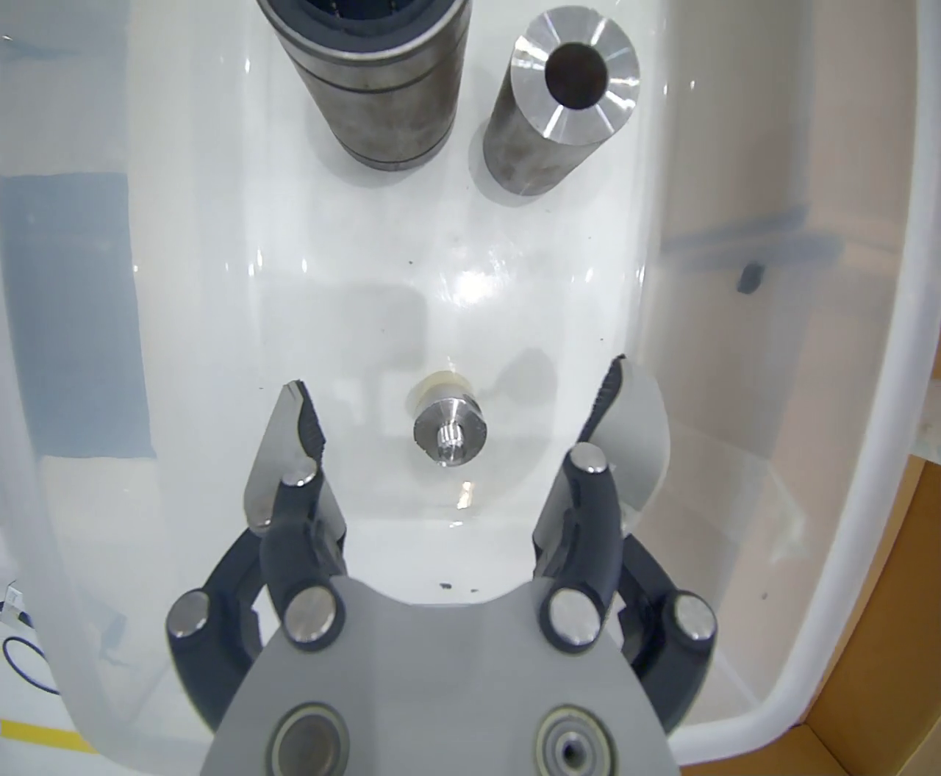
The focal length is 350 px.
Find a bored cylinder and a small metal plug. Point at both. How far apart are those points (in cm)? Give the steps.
Bored cylinder: at (555, 102), depth ≈ 9.5 cm
Small metal plug: at (449, 435), depth ≈ 11.6 cm
Offset across the image ≈ 10.1 cm
Depth offset = 11.6 - 9.5 = 2.1 cm
Total distance = √(offset across the image² + depth offset²) = √(10.1² + 2.1²) = 10.3 cm
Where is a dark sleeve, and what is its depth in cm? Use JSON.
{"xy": [382, 81], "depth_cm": 8.2}
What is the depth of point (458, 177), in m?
0.14
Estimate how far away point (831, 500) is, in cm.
8.1
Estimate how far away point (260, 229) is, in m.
0.14
